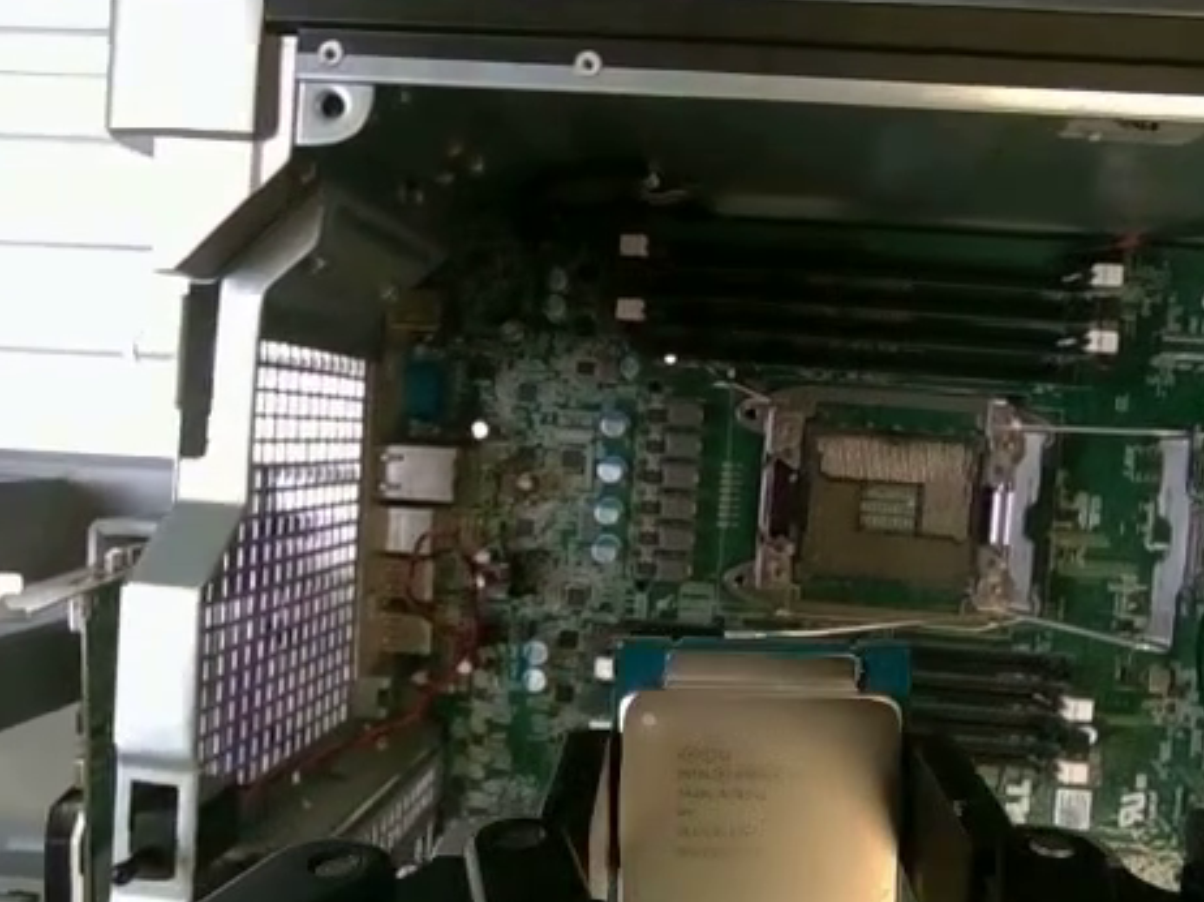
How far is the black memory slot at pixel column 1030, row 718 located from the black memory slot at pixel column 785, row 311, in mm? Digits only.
157
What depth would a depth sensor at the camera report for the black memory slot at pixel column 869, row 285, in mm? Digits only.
340
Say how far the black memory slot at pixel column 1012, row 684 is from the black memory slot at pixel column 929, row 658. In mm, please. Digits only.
28
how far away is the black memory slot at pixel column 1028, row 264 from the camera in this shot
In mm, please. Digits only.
336
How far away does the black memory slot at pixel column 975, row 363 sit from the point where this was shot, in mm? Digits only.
338
